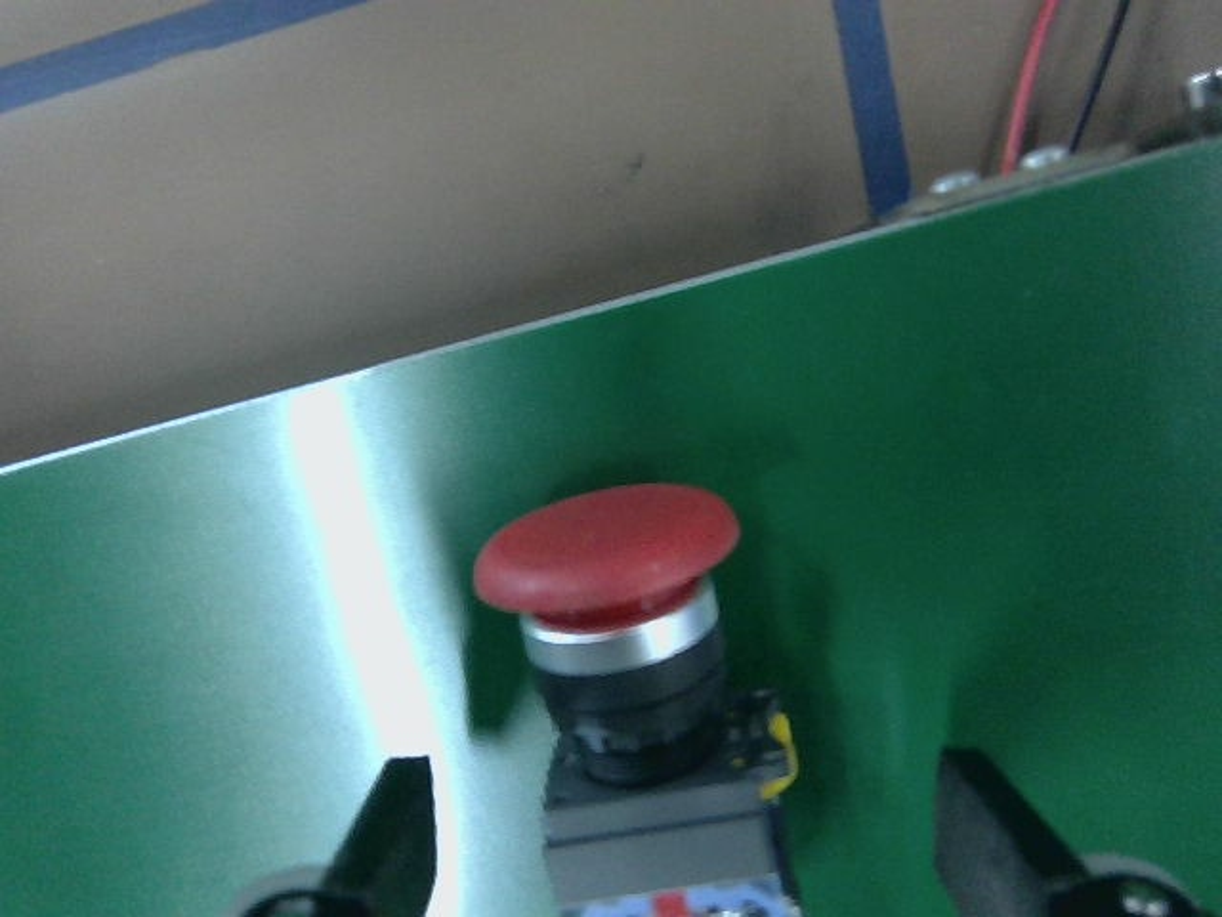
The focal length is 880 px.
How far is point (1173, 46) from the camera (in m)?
0.195
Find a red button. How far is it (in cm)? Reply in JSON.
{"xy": [600, 558], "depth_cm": 12.7}
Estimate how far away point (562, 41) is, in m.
0.206
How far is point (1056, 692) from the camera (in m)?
0.150
